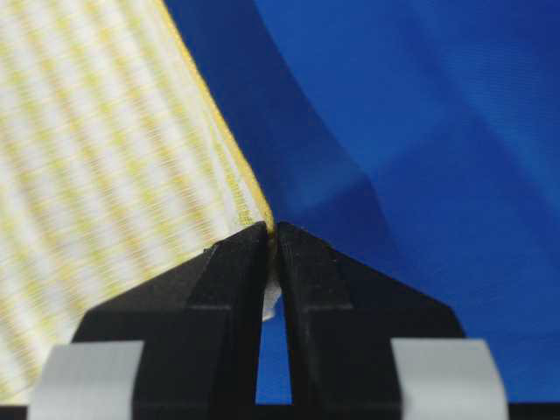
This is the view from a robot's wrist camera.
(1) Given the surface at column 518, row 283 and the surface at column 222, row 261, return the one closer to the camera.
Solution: The surface at column 222, row 261, by the look of it.
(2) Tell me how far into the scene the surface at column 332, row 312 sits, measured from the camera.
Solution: Approximately 8.6 centimeters.
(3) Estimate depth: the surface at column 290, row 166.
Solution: Maybe 21.1 centimeters.
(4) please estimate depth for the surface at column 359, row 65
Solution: Somewhere near 22.0 centimeters.
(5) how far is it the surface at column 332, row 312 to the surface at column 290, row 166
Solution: Close to 13.0 centimeters.
